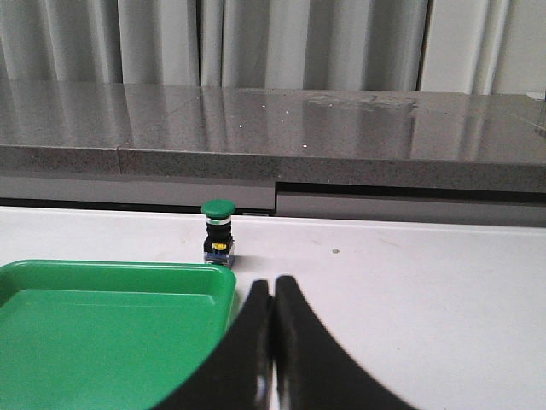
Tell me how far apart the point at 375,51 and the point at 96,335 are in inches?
39.05

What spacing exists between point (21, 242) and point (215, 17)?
2.527 ft

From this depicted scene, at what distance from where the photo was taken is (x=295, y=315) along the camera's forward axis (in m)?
0.091

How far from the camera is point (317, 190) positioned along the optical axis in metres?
0.611

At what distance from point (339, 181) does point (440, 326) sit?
24.2 cm

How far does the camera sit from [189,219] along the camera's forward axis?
1.984 ft

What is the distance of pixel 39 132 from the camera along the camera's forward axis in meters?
0.665

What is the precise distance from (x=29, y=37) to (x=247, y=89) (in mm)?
618

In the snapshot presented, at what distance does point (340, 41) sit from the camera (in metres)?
1.123

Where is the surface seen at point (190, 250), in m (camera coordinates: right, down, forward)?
(-0.108, 0.069, 0.528)

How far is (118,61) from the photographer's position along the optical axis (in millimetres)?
1160

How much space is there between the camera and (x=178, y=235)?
1.845ft

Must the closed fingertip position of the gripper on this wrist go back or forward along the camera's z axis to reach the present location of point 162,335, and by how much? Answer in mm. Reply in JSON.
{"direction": "forward", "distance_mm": 271}

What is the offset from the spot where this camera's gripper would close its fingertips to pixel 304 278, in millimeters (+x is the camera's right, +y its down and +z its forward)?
(32, 61, 358)

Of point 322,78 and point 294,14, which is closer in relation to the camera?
point 294,14

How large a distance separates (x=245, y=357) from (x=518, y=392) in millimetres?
346

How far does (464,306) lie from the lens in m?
0.431

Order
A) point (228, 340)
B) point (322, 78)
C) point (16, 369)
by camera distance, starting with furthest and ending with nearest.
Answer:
point (322, 78) → point (16, 369) → point (228, 340)

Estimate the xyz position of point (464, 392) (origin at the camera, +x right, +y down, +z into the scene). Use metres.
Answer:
(0.148, 0.154, 0.331)

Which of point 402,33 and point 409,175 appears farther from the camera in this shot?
point 402,33

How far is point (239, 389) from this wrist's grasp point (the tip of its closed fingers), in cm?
5.2

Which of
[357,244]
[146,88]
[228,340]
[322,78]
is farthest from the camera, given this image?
[322,78]

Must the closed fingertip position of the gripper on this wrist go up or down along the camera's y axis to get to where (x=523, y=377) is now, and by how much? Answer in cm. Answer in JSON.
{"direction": "down", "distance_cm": 11.7}

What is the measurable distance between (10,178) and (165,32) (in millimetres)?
642

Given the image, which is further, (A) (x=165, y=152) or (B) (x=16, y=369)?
(A) (x=165, y=152)

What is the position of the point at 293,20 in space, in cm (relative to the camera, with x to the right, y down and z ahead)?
(4.6, -45.7, 109.7)

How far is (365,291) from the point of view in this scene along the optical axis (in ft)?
1.482
